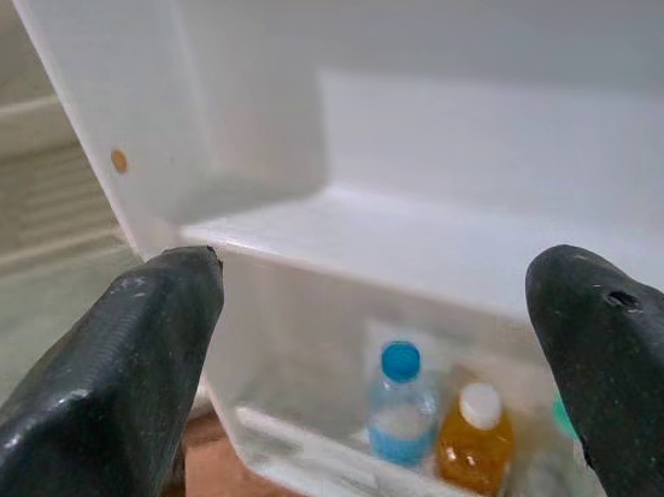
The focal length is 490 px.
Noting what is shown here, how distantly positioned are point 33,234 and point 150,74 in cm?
41.0

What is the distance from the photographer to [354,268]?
29.6cm

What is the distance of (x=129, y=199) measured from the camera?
1.062 ft

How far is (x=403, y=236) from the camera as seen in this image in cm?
30.9

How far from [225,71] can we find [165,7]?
48 millimetres

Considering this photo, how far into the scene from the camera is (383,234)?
0.313 meters

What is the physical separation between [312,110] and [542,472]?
0.330 metres

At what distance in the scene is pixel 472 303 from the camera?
263mm

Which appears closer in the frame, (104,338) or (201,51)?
(104,338)

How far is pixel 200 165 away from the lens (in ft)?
1.130

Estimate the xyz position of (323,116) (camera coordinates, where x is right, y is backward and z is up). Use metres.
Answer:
(-0.005, -0.310, 0.084)

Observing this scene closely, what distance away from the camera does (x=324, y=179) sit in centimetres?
34.3

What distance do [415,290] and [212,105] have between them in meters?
0.182

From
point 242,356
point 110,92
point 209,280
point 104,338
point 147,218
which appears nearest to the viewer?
point 104,338

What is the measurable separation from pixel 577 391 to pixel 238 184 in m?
0.300

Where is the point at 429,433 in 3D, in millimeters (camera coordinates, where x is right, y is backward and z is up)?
(82, -409, -156)

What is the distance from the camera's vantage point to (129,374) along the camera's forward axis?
0.206 ft

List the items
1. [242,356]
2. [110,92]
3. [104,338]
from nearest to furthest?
[104,338] < [110,92] < [242,356]

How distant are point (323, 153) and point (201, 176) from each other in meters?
0.088

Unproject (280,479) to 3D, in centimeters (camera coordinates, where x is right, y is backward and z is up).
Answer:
(-5.8, -54.9, -25.8)

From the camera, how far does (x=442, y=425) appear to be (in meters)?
0.405

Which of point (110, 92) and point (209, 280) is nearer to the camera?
point (209, 280)

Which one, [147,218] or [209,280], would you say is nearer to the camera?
[209,280]
